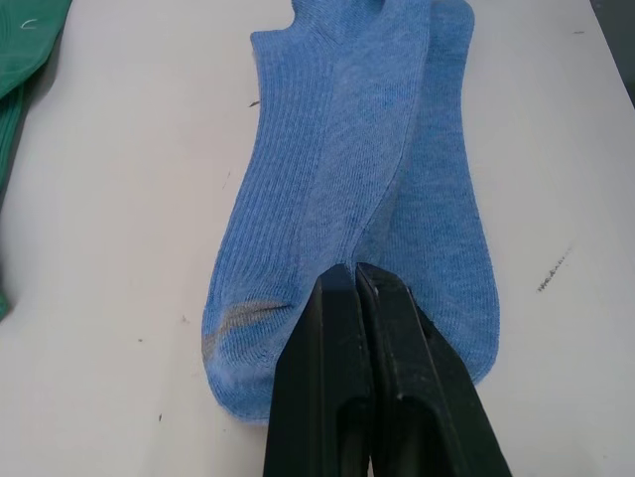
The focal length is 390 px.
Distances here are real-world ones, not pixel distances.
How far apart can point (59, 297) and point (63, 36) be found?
0.232 metres

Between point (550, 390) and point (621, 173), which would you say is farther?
point (621, 173)

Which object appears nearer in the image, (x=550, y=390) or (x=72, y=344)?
(x=550, y=390)

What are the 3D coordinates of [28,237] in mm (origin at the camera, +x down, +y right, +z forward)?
(0, -136, 183)

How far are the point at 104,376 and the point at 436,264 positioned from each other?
0.119 metres

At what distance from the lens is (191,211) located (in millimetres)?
168

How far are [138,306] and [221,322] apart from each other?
2.02 inches

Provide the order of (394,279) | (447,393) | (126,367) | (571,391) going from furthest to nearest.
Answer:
(126,367) → (571,391) → (394,279) → (447,393)

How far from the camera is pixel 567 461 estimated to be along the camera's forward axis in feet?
0.323

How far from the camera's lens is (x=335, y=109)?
157 millimetres

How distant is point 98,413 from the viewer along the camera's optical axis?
13.0 cm

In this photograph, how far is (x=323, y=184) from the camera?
136 millimetres

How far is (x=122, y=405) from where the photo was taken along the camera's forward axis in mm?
129

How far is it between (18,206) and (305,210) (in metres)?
0.160

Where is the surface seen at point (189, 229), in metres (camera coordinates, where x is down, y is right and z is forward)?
(-0.003, -0.053, 0.164)

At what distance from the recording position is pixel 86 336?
0.480ft

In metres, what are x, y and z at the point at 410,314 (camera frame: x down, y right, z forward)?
(0.014, 0.017, 0.071)

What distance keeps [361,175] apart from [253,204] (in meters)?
0.039

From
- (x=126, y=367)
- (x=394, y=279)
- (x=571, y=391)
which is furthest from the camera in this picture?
(x=126, y=367)

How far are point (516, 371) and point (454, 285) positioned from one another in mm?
29

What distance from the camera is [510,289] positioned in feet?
0.405

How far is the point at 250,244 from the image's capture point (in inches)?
5.09

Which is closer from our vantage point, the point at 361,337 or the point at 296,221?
the point at 361,337
